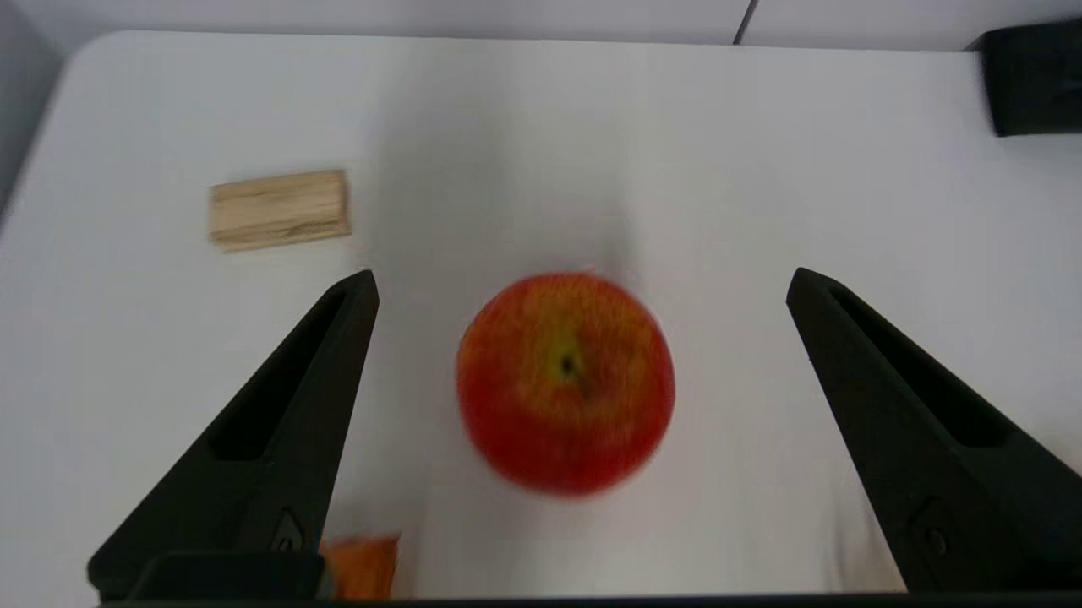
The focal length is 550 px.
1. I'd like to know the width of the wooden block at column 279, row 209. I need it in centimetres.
Maybe 3.4 centimetres.
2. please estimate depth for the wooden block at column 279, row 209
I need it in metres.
About 0.257 metres from the camera.
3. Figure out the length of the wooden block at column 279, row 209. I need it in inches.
2.5 inches or so.
